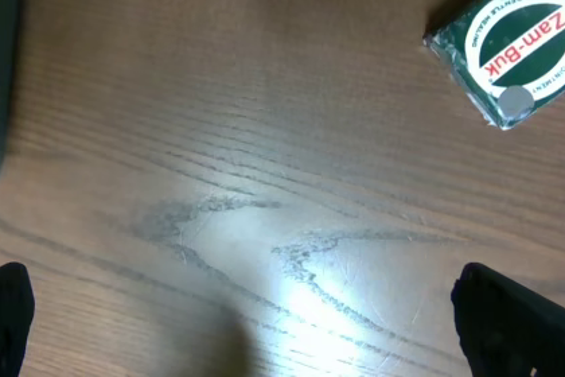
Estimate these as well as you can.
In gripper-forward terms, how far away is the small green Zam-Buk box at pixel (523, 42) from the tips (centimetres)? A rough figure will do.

14

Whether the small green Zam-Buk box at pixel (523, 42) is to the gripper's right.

yes

